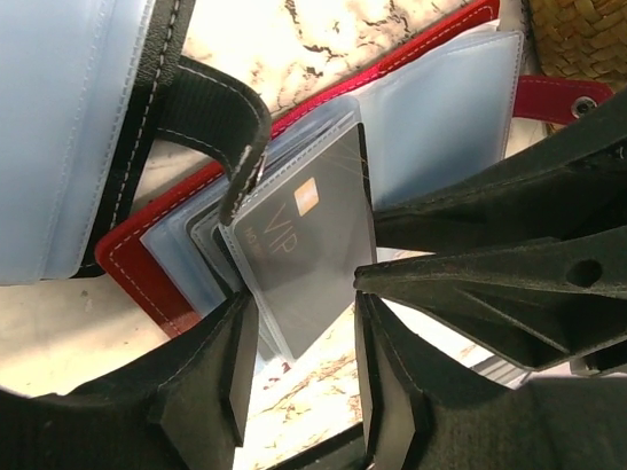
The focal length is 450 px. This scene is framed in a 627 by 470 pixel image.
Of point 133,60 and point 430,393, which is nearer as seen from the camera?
point 430,393

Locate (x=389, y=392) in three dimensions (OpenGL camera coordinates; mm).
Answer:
(12, -25, -70)

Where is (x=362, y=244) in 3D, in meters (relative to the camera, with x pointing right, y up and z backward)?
(0.019, -0.004, -0.176)

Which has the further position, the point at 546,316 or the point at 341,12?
the point at 546,316

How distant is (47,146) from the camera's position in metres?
0.093

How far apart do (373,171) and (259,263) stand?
57mm

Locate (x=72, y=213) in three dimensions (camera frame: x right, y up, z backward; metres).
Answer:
(-0.055, 0.005, -0.104)

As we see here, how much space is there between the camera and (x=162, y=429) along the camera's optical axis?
0.198 ft

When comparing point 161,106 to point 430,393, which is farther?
point 161,106

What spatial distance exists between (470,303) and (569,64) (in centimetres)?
11.1

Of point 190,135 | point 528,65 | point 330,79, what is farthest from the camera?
point 528,65

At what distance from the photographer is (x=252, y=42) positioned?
0.387 feet

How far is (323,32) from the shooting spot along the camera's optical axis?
0.130m

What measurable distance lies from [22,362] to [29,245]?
46 millimetres

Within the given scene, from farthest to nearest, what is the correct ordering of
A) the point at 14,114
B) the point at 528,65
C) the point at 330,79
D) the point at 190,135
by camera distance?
the point at 528,65 → the point at 330,79 → the point at 190,135 → the point at 14,114

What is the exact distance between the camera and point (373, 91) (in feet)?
0.475

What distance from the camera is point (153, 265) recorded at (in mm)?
126

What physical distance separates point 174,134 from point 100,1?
0.117 ft

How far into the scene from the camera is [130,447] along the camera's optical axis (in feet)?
0.175

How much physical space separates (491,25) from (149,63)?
5.03 inches

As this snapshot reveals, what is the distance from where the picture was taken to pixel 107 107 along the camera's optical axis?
0.096 m

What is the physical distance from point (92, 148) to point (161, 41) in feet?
0.090

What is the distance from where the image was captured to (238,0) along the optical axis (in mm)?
110
